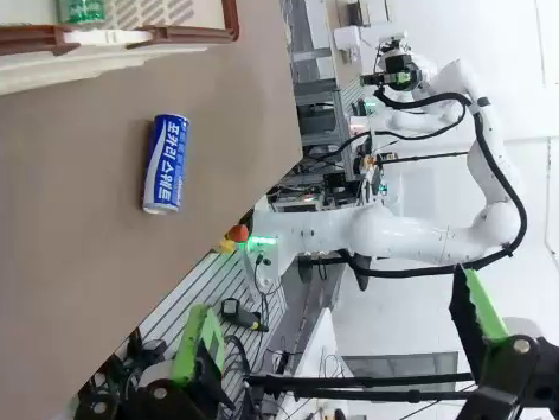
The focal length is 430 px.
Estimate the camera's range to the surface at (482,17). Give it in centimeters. about 359.5 cm
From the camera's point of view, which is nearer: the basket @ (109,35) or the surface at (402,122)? the basket @ (109,35)
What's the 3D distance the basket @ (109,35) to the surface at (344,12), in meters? about 2.786 m
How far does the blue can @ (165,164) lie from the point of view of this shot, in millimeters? about 564 mm
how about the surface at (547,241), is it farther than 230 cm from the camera yes
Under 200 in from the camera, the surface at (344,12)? yes
